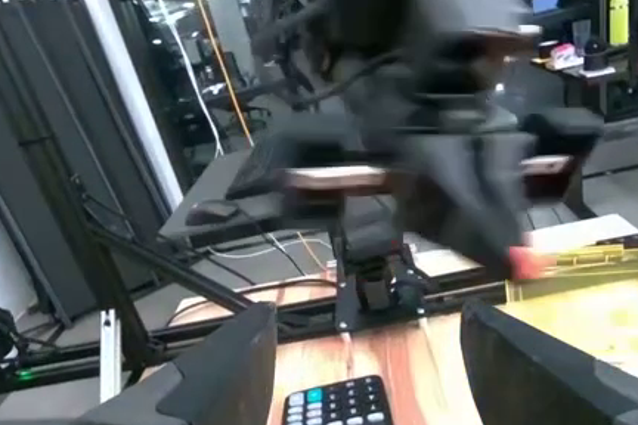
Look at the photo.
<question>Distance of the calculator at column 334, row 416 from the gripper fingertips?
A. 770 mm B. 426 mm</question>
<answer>B.</answer>
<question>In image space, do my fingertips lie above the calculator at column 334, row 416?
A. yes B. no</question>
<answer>A.</answer>
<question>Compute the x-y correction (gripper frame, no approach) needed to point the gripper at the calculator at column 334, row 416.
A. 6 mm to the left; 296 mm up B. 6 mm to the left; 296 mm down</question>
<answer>B.</answer>
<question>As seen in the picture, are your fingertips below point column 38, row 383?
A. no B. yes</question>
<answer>A.</answer>
